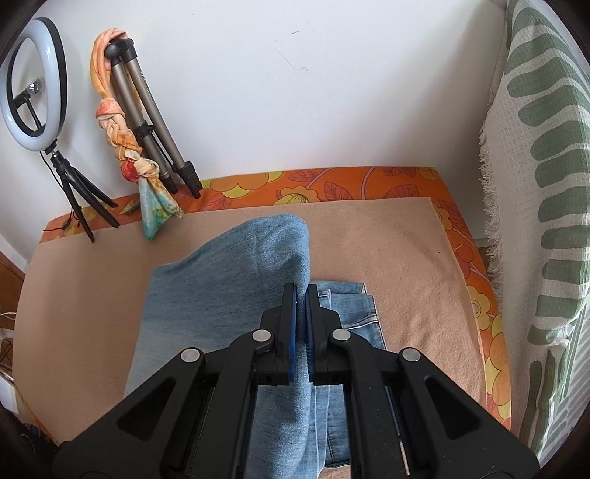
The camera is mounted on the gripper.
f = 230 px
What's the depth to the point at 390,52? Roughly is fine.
I'd estimate 21 centimeters.

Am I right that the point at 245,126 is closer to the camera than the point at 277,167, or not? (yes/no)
yes

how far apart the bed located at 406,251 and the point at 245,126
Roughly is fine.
Close to 30 centimeters.

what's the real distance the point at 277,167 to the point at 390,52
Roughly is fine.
About 27 centimeters apart.

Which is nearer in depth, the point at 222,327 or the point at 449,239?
The point at 222,327, I think.

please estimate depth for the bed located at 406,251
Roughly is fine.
Roughly 28 centimeters.

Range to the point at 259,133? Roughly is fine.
33 centimeters or so.

